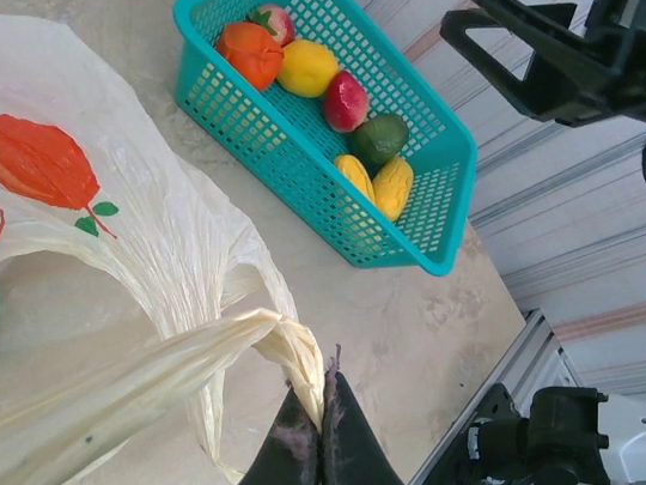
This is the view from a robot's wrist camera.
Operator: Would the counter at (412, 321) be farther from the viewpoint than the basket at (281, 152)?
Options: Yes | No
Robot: Yes
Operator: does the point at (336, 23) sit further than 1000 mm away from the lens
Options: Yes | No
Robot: No
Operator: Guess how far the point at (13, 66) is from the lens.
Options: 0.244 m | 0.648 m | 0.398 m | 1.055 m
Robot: 0.244 m
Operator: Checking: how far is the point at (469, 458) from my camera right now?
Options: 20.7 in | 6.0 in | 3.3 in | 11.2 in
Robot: 20.7 in
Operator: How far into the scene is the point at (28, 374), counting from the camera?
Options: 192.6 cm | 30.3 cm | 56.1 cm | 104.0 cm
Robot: 30.3 cm
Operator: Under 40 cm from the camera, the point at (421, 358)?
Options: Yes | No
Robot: No
